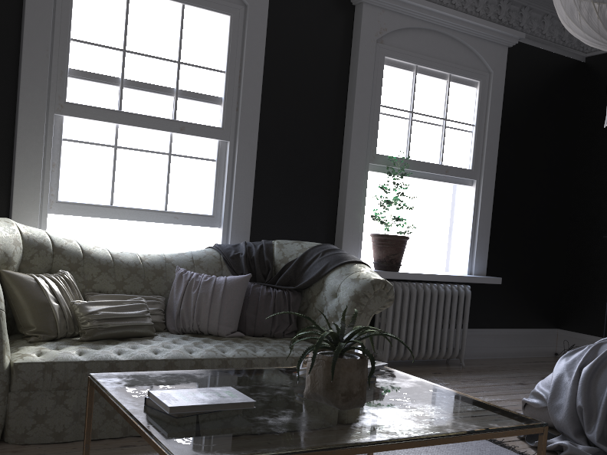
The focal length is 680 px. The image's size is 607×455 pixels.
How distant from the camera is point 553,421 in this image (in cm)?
426

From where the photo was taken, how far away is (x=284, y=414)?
92.4 inches

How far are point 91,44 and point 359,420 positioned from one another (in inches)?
152

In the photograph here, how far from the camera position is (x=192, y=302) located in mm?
4607

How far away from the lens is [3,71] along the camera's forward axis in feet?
16.1

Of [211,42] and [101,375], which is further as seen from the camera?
[211,42]

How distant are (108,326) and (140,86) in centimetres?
207

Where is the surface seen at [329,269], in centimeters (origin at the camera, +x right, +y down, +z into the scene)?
(18, 30, 484)

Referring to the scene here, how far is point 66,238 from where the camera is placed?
4627 millimetres

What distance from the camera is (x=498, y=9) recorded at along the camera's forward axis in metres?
7.18

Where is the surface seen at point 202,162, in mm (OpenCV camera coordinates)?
(-825, -534, 5638)

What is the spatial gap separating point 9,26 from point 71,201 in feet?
4.19

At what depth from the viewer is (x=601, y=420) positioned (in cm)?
398

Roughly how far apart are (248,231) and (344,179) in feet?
3.60

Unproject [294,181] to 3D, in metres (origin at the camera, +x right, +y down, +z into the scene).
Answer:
(-0.08, -0.40, 6.10)

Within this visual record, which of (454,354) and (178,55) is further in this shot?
(454,354)

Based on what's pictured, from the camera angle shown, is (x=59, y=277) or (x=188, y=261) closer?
(x=59, y=277)

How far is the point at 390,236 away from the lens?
6.26 metres

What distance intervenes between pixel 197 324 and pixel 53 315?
0.95 meters

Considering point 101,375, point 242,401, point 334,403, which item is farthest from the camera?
point 101,375

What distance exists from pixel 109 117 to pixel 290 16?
74.2 inches

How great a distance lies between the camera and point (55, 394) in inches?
140

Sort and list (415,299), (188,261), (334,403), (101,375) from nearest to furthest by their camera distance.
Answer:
(334,403)
(101,375)
(188,261)
(415,299)
